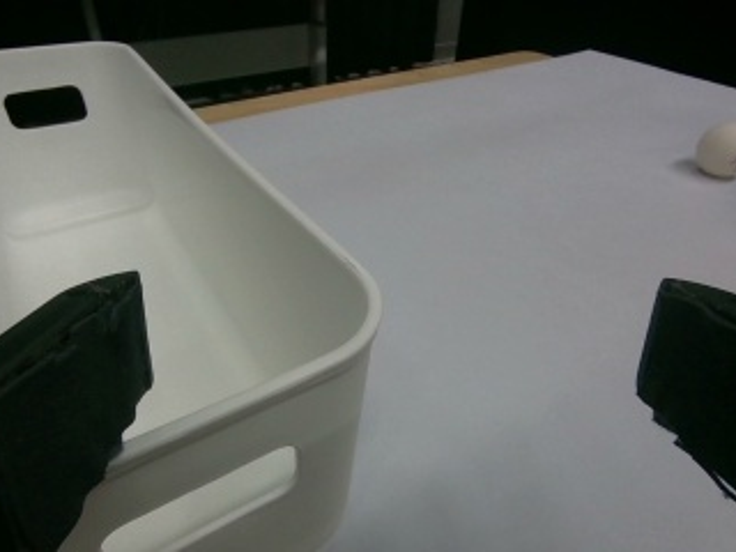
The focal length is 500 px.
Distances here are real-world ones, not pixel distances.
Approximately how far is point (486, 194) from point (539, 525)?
233mm

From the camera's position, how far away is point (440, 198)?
34.8 centimetres

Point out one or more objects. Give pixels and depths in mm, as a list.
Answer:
- bin [240,265]: 195 mm

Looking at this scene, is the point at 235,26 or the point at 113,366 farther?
the point at 235,26

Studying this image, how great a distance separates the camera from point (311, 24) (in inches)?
53.64

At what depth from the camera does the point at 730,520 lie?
7.02 inches

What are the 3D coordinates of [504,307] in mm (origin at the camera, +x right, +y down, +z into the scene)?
(70, 16, 261)

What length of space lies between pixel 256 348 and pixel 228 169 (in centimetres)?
7.7

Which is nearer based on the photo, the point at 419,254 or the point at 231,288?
the point at 231,288

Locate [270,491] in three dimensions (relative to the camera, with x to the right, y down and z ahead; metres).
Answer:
(-0.023, 0.051, 0.118)

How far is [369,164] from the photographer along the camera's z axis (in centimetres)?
38.4

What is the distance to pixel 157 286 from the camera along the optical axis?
257mm

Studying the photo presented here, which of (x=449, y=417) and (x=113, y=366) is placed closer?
(x=113, y=366)

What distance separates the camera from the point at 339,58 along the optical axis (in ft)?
4.602

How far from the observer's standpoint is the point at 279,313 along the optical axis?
0.560 feet

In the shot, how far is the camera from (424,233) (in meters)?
0.312

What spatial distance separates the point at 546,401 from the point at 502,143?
27.3 centimetres

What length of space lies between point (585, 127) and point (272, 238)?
40.1cm
